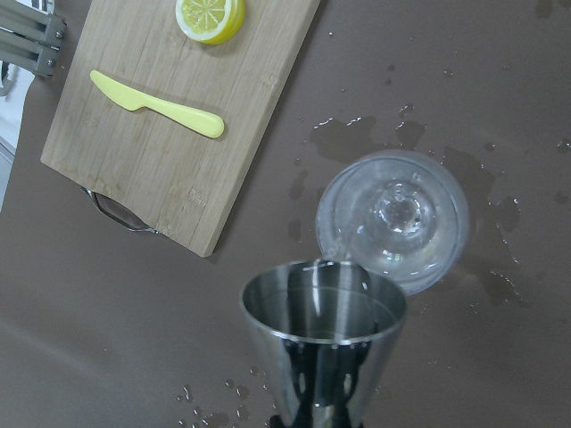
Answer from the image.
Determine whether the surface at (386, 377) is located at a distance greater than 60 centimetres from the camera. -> No
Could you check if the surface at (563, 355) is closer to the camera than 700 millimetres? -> Yes
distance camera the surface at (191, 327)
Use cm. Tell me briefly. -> The distance between the lens and the surface at (191, 327) is 44.7 centimetres.
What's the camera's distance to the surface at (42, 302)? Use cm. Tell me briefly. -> The z-distance from the camera to the surface at (42, 302) is 51.6 centimetres.
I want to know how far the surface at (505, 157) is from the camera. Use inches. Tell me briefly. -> Relative to the camera, the surface at (505, 157) sits at a depth of 13.3 inches.
